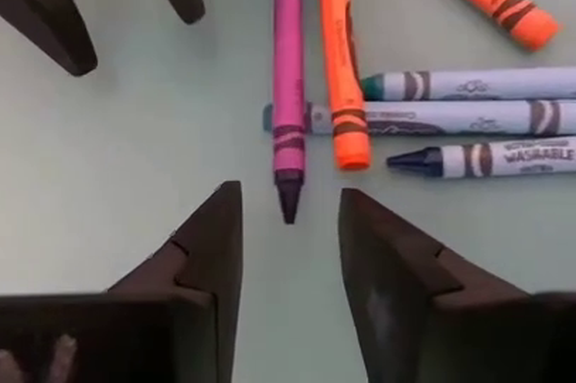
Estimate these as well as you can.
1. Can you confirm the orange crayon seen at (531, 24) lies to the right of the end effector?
Yes
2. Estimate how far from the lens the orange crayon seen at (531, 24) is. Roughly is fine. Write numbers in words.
Five inches
